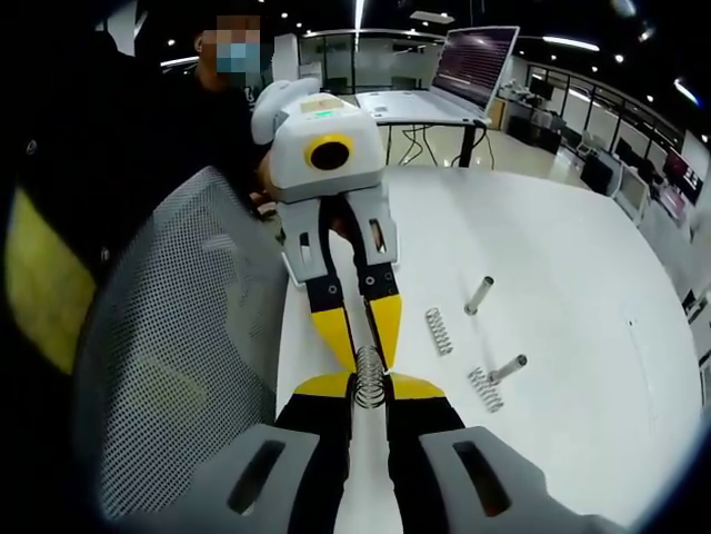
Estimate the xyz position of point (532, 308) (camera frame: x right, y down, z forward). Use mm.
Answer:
(226, 49, 256)

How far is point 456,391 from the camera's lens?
20.1 centimetres

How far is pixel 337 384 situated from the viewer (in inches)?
3.80

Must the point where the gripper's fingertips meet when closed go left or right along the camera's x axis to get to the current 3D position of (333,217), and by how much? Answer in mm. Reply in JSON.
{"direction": "left", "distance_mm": 29}

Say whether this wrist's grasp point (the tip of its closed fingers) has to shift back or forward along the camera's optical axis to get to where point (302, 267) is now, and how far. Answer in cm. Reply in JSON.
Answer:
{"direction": "forward", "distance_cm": 2.5}

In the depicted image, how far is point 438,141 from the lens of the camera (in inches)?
107.26

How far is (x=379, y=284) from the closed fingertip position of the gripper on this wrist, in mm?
61

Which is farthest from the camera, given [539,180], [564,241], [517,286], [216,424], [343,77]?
[343,77]

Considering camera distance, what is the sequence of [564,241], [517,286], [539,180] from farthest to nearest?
[539,180]
[564,241]
[517,286]

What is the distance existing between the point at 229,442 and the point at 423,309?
25.4cm

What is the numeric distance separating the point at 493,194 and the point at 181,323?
1.856ft

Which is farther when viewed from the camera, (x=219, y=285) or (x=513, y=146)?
(x=513, y=146)

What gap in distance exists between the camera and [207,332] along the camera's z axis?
180mm

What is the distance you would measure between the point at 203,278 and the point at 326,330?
0.142 m

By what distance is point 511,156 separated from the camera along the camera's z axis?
104.31 inches

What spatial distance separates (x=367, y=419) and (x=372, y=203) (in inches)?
7.36

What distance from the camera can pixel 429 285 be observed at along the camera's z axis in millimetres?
287

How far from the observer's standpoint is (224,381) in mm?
179

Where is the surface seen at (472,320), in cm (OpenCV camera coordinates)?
(12.6, 5.7, 25.2)

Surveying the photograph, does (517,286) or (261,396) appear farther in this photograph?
(517,286)

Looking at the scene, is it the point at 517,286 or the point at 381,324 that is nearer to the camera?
the point at 381,324

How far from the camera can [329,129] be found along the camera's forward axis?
0.105m

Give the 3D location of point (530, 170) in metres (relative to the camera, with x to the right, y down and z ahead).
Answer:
(2.223, -1.359, 2.376)

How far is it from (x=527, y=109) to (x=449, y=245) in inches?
197.30

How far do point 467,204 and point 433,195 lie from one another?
6.7 cm

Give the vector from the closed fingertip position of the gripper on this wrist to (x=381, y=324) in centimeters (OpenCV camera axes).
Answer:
(0.7, -2.8, 2.4)

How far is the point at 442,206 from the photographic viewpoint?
40.0cm
